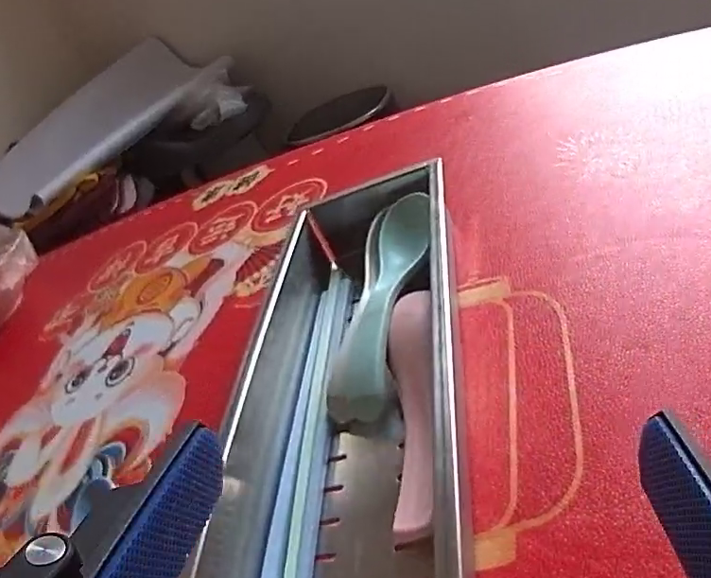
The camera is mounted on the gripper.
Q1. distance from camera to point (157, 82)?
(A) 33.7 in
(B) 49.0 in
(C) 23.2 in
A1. B

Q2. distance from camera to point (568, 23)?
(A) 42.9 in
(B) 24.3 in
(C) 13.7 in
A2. A

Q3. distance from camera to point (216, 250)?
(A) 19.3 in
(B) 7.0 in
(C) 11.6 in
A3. A

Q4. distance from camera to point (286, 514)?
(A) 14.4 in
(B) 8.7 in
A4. B

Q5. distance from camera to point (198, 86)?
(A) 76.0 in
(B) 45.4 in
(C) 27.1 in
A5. B

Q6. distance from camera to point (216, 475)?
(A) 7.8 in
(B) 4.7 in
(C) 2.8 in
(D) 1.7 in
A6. B

